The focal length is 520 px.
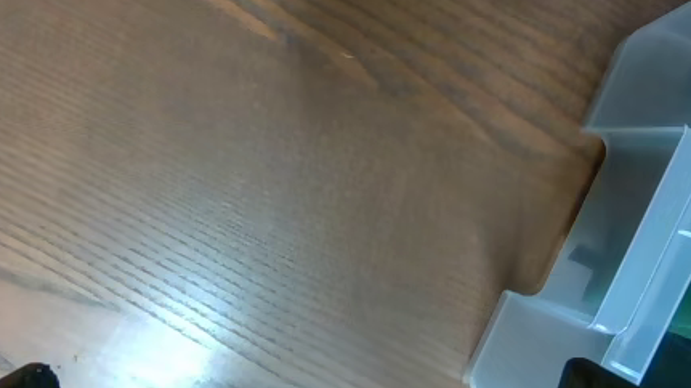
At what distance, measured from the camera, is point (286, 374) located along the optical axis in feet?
1.016

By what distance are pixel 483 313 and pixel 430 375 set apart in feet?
0.163

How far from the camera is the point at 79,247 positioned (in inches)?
11.43

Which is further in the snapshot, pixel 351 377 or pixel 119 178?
pixel 351 377

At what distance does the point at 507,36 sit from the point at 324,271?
0.567ft

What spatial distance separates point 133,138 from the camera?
0.290 metres

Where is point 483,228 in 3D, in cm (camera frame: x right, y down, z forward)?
(8.1, 2.1, 31.8)

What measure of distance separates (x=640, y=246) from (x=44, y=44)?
0.311m

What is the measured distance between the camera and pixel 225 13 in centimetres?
29.1

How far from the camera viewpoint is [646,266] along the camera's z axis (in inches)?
8.10

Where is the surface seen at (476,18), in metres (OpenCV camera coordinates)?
(0.074, -0.101, 0.308)

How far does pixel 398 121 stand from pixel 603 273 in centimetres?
13.1

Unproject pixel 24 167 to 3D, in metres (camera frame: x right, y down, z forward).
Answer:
(-0.185, -0.015, 0.283)

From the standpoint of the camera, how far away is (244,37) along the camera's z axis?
29.4 centimetres

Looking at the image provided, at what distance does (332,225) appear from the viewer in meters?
0.307

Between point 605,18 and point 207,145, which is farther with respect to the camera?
point 605,18

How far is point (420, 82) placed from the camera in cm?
30.7

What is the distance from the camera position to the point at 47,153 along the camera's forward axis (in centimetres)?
28.5

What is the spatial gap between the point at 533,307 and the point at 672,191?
0.350 feet

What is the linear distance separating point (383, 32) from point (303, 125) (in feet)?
0.229
